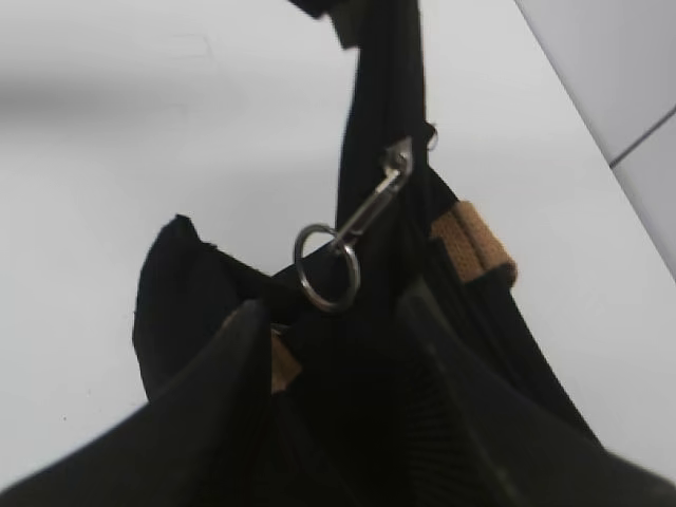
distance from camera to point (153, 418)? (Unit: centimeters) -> I'd estimate 7.3cm.
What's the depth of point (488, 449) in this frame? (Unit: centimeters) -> Around 6.6cm.
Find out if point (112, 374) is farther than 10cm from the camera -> yes
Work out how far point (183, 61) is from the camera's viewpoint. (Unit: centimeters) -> Looks like 44.1cm.
